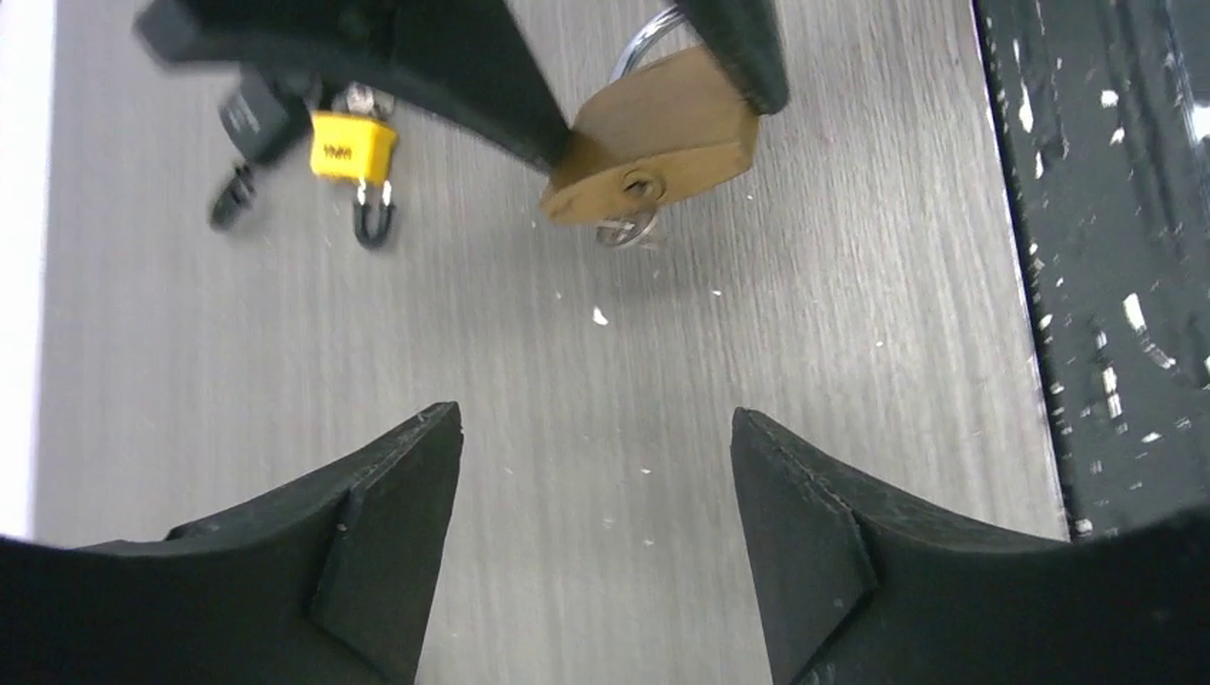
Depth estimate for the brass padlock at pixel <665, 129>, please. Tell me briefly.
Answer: Roughly 16.7 cm.
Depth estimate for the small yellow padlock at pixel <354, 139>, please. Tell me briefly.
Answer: Roughly 37.1 cm.
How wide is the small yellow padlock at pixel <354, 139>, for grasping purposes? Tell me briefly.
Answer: Close to 4.8 cm.
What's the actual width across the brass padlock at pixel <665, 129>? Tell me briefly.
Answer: roughly 6.2 cm
